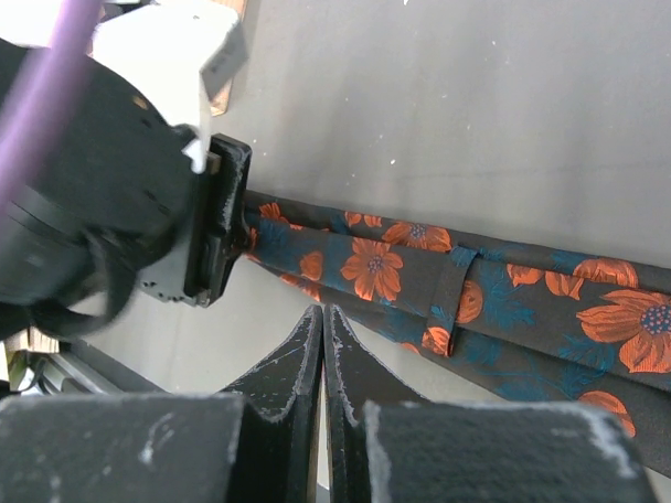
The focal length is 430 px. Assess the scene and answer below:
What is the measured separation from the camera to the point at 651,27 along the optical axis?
173mm

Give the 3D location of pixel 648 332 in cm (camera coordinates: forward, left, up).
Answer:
(14.5, -10.6, -2.8)

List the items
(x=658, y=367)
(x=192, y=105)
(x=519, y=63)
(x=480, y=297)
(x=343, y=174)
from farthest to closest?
(x=343, y=174) > (x=519, y=63) > (x=480, y=297) > (x=192, y=105) > (x=658, y=367)

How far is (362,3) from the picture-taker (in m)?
0.29

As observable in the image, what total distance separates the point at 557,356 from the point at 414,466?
0.16m

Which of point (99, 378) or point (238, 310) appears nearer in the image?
point (238, 310)

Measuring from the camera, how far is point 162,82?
0.17m

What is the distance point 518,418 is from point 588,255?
0.16 metres

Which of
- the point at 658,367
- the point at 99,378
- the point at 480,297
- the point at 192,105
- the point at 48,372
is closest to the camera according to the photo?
the point at 658,367

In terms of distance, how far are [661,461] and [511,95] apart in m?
0.16

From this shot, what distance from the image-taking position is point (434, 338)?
0.20 m

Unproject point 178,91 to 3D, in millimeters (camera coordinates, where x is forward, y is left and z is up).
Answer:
(167, 61, 62)

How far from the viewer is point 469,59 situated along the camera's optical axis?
9.05 inches

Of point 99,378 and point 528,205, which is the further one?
point 99,378

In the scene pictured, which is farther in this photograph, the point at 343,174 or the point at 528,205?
the point at 343,174

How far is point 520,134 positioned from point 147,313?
0.38m

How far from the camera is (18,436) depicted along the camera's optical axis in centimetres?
3.1

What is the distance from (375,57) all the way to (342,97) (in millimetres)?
33

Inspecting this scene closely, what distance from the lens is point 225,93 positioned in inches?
15.63

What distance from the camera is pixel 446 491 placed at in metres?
0.03

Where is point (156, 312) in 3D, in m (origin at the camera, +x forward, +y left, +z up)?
(0.425, 0.177, -0.061)

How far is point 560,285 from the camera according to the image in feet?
0.56

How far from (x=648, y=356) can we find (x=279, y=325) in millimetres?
210
